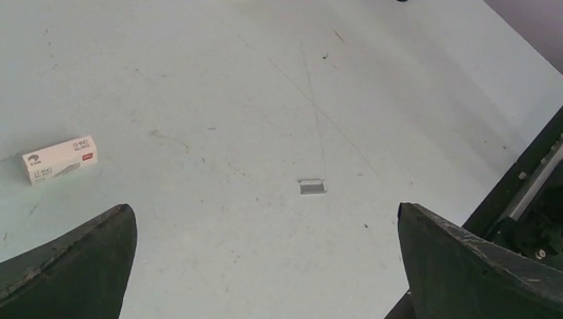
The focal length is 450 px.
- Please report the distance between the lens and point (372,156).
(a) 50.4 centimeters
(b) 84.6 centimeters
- (a)
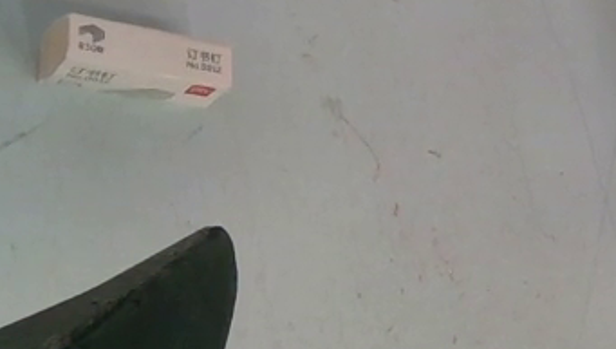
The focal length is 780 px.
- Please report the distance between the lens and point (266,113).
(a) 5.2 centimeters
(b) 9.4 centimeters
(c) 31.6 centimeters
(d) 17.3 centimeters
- (c)
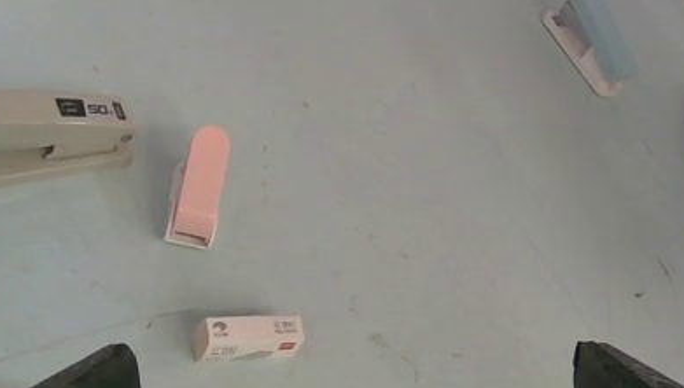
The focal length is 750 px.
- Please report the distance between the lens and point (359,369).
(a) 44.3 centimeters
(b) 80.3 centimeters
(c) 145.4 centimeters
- (a)
